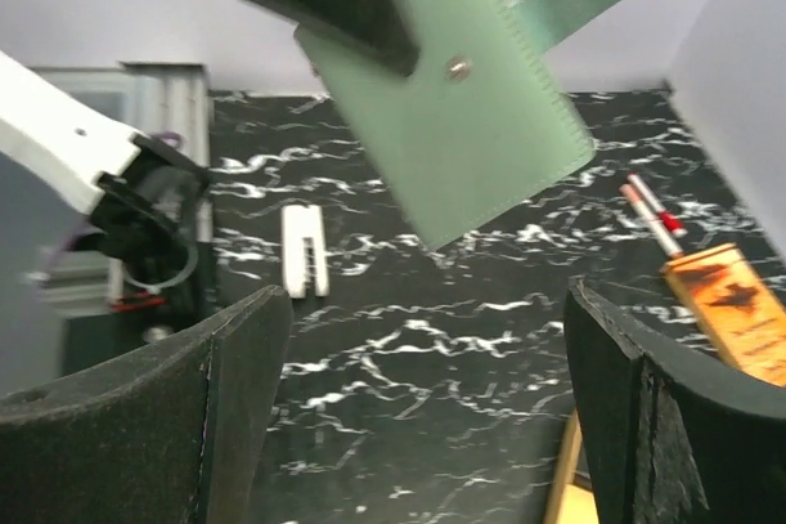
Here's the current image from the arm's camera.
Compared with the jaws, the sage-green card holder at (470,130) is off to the right.
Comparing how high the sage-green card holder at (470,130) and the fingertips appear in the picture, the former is higher.
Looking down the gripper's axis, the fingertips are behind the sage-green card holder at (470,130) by 7 centimeters.
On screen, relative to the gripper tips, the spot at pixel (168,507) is lower.
